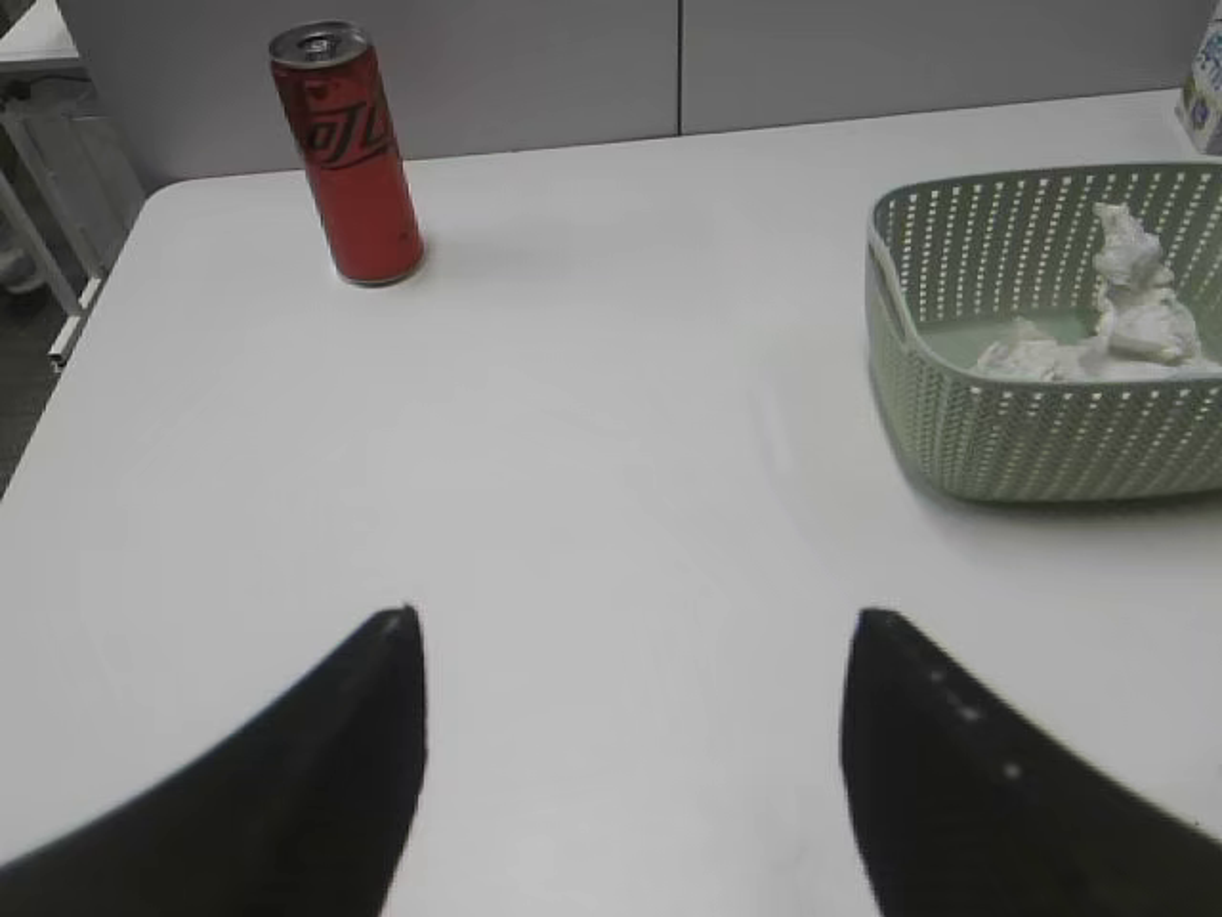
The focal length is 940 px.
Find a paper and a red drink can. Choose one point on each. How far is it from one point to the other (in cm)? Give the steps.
Paper: pixel (1135, 316), depth ≈ 47.8 cm
Red drink can: pixel (348, 155), depth ≈ 50.7 cm
Gap across the image ≈ 41.5 cm
Depth gap = 50.7 − 47.8 = 2.9 cm
Total distance = √(gap across the image² + depth gap²) = √(41.5² + 2.9²) = 41.6 cm
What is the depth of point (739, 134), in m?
0.680
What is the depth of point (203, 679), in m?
0.386
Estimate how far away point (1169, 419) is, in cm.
36.9
